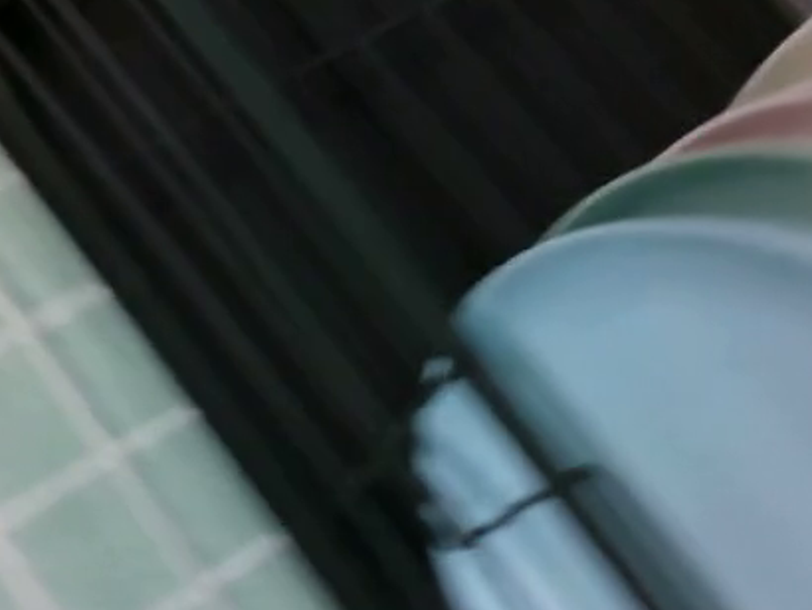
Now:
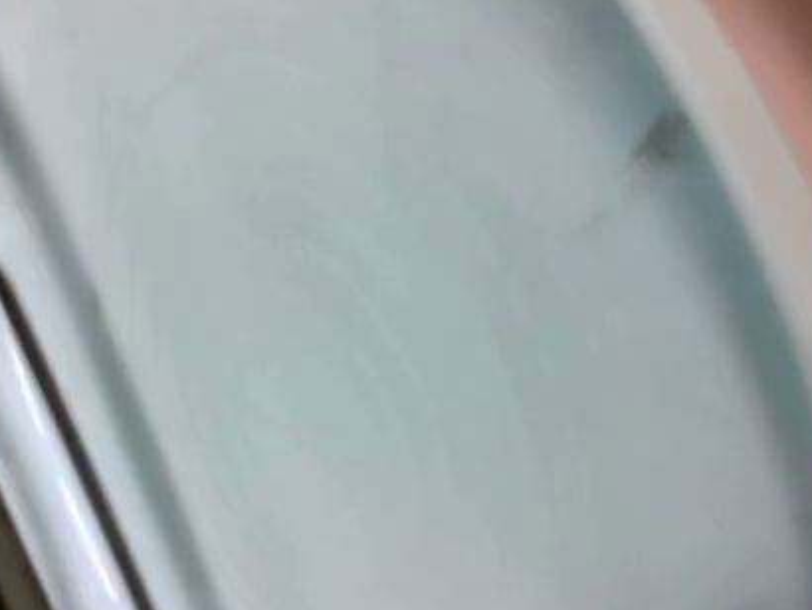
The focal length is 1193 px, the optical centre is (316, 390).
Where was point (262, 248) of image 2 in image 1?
[759, 395]
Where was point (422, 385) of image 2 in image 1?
out of view
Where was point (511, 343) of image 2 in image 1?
out of view
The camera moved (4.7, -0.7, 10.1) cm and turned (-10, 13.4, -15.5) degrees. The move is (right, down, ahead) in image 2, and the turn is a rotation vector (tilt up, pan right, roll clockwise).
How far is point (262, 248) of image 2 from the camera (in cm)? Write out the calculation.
Same point in image 1: (759, 395)
Lens distortion: small
With the camera's turn undone = (759, 395) rotated by (10, -13.4, 15.5) degrees = (477, 269)
Disparity in x = 477 - 262 = 215 px
Pixels from centre = 477 - 316 = 161 px
Depth = (focal length × move right - pixels from centre × move ahead) / disparity = (1193 × 4.7 - 161 × 10.1) / 215 = (5607.1 - 1626.1) / 215 = 3981 / 215 = 18.5 cm
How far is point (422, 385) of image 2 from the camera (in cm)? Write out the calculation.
Same point in image 1: out of view, so can't triangulate
Depth ≈ 17.2 cm
